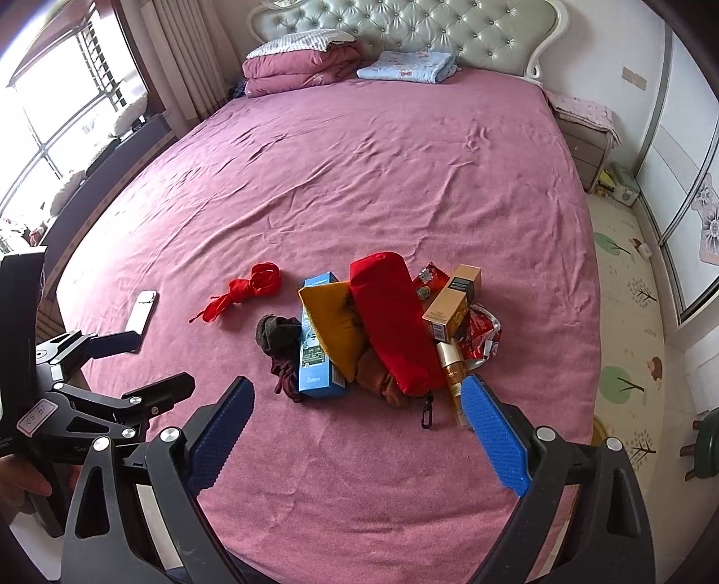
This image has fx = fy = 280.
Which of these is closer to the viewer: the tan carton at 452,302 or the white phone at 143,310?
The tan carton

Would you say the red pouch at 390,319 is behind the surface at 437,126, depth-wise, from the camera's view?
No

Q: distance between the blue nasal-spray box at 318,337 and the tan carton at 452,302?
0.178 m

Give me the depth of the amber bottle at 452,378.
0.326 m

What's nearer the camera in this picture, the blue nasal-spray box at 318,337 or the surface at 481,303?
The blue nasal-spray box at 318,337

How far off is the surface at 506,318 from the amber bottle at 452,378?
0.140 m

